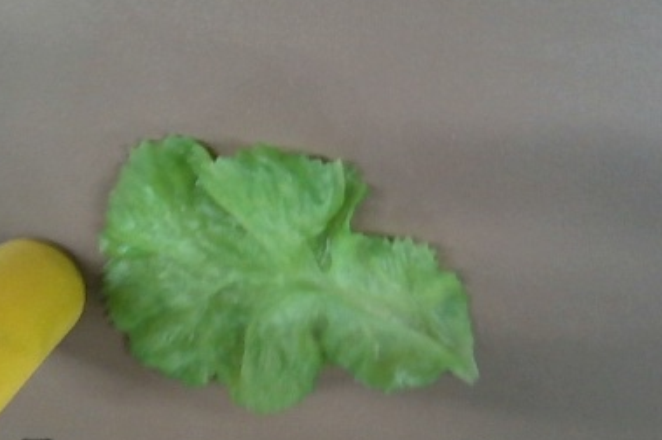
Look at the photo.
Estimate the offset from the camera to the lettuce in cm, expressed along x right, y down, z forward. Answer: (-1.2, 3.1, 27.7)
